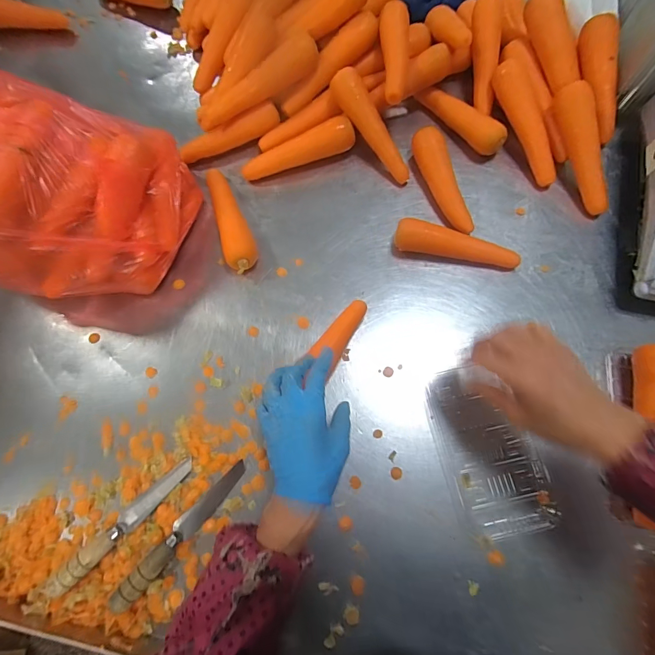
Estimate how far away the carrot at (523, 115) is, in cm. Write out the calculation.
Opposite edges: (502, 62), (551, 184)
Real span across the view ≈ 20.4 cm
Apparent span = √((551 − 502)² + (184 − 62)²) = 131 px
Focal length ≈ 360 px
Distance = focal length × real span ÷ apparent span = 360 × 20.4 ÷ 131 = 56.1 cm
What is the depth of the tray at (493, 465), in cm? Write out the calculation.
Opposite edges: (447, 370), (524, 534)
Real span across the view ≈ 23.0 cm
Apparent span = √((524 − 447)² + (534 − 370)²) = 181 px
Distance = focal length × real span ÷ apparent span = 360 × 23.0 ÷ 181 = 45.7 cm
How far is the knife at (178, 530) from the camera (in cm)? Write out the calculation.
Opposite edges: (244, 462), (112, 611)
Real span across the view ≈ 24.3 cm
Apparent span = √((244 − 112)² + (611 − 462)²) = 199 px
Distance = focal length × real span ÷ apparent span = 360 × 24.3 ÷ 199 = 44.0 cm
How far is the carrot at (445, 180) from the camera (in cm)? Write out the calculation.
Opposite edges: (426, 126), (462, 233)
Real span across the view ≈ 17.4 cm
Apparent span = √((462 − 426)² + (233 − 126)²) = 113 px
Distance = focal length × real span ÷ apparent span = 360 × 17.4 ÷ 113 = 55.4 cm
